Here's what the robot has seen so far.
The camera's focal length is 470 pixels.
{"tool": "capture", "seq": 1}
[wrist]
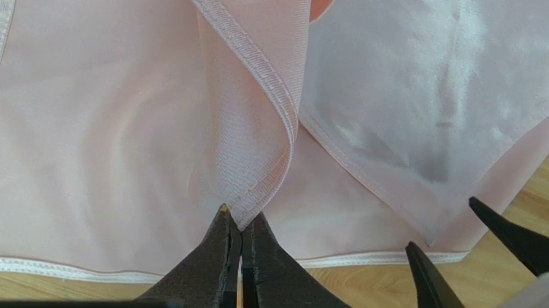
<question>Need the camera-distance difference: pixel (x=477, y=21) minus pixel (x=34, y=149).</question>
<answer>5 cm.</answer>
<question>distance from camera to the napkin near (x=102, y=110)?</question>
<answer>23 cm.</answer>
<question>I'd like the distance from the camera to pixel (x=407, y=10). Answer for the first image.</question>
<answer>27 cm.</answer>
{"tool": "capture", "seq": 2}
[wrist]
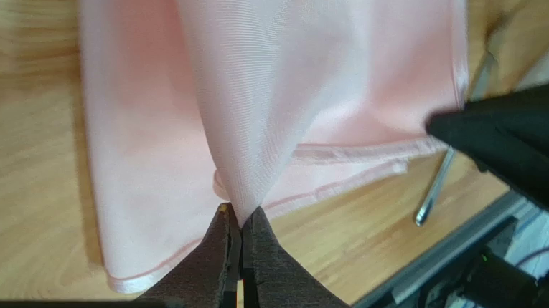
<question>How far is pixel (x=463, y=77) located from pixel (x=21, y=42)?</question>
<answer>23 cm.</answer>
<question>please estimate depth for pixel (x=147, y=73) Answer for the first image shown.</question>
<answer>23 cm.</answer>
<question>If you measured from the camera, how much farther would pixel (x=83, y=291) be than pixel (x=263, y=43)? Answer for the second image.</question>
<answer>3 cm.</answer>
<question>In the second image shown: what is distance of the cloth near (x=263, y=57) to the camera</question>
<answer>18 cm.</answer>
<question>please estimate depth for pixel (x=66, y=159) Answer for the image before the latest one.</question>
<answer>24 cm.</answer>
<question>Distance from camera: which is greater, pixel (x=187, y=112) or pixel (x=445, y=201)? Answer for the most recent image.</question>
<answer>Pixel (x=445, y=201).</answer>
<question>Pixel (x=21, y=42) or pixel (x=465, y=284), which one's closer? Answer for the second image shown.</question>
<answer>Pixel (x=21, y=42).</answer>
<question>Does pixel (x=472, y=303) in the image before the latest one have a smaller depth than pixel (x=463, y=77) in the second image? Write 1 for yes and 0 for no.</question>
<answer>0</answer>
